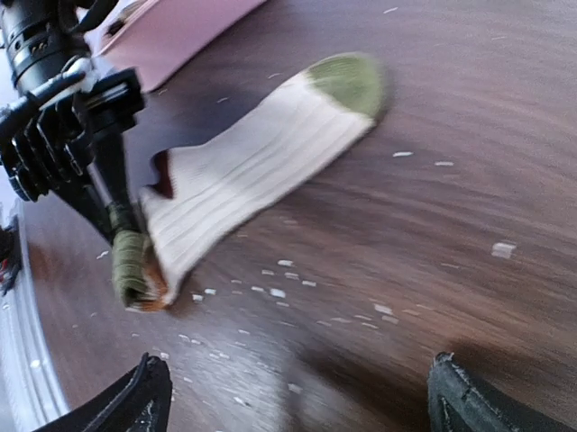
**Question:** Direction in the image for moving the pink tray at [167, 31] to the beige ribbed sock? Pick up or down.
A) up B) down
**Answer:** B

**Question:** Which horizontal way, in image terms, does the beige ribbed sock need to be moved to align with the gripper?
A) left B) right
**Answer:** B

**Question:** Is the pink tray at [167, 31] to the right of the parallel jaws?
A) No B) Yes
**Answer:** A

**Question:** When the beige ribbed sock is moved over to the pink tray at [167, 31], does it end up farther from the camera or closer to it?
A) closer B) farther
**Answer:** B

